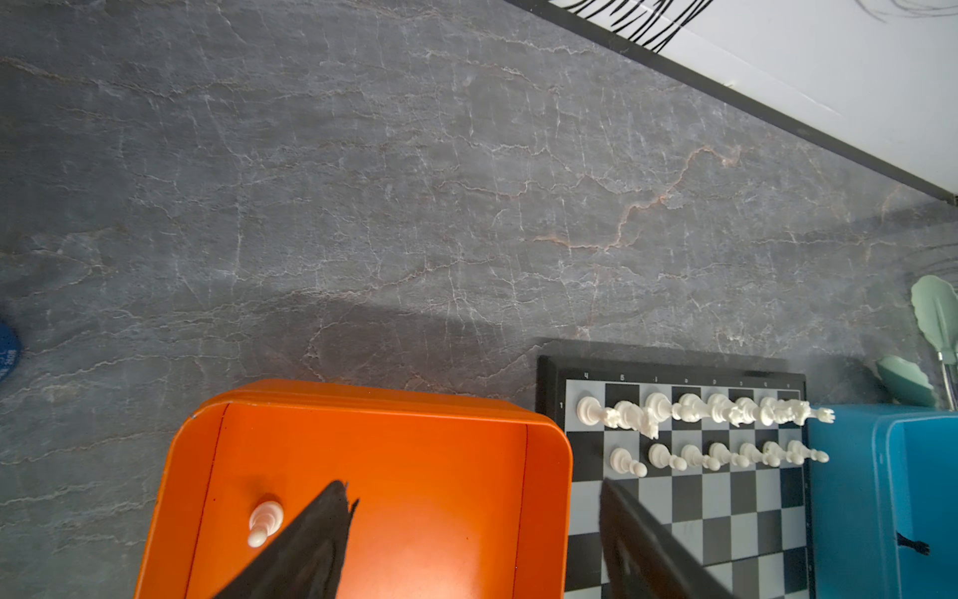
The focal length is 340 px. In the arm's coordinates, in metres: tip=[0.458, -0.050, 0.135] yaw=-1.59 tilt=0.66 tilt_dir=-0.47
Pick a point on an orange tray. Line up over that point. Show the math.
Orange tray: pixel (454, 468)
Going straight down, the gripper lands at: (409, 416)
Error right in the image ≈ 0.030 m
Error up in the image ≈ -0.032 m
Image right, in the arm's axes = (cos(yaw), sin(yaw)) = (cos(-1.59), sin(-1.59)) = (-0.019, -1.000)
Image up, in the arm's axes = (-sin(yaw), cos(yaw)) = (1.000, -0.019)
Move = error right × image right + error up × image up = 0.030 × (-0.019, -1.000) + (-0.032) × (1.000, -0.019) = (-0.033, -0.029) m
Goal = tip + move = (0.458, -0.050) + (-0.033, -0.029) = (0.425, -0.079) m
Distance to move = √((-0.033)² + (-0.029)²) = 0.044 m
Lined up before moving (within 0.02 m)? 0.044 ≥ 0.02, so no
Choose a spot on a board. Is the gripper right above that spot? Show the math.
Board: pixel (736, 512)
Going straight down, the gripper lands at: (409, 416)
Error right in the image ≈ 0.265 m
Error up in the image ≈ -0.087 m
Image right, in the arm's axes = (cos(yaw), sin(yaw)) = (cos(-1.59), sin(-1.59)) = (-0.019, -1.000)
Image up, in the arm's axes = (-sin(yaw), cos(yaw)) = (1.000, -0.019)
Move = error right × image right + error up × image up = 0.265 × (-0.019, -1.000) + (-0.087) × (1.000, -0.019) = (-0.092, -0.263) m
Goal = tip + move = (0.458, -0.050) + (-0.092, -0.263) = (0.366, -0.313) m
Distance to move = √((-0.092)² + (-0.263)²) = 0.279 m
Lined up (within 0.02 m)? 0.279 ≥ 0.02, so no
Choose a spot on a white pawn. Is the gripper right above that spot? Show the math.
White pawn: pixel (660, 458)
Going straight down, the gripper lands at: (409, 416)
Error right in the image ≈ 0.181 m
Error up in the image ≈ -0.037 m
Image right, in the arm's axes = (cos(yaw), sin(yaw)) = (cos(-1.59), sin(-1.59)) = (-0.019, -1.000)
Image up, in the arm's axes = (-sin(yaw), cos(yaw)) = (1.000, -0.019)
Move = error right × image right + error up × image up = 0.181 × (-0.019, -1.000) + (-0.037) × (1.000, -0.019) = (-0.040, -0.180) m
Goal = tip + move = (0.458, -0.050) + (-0.040, -0.180) = (0.418, -0.230) m
Distance to move = √((-0.040)² + (-0.180)²) = 0.184 m
Lined up (within 0.02 m)? 0.184 ≥ 0.02, so no
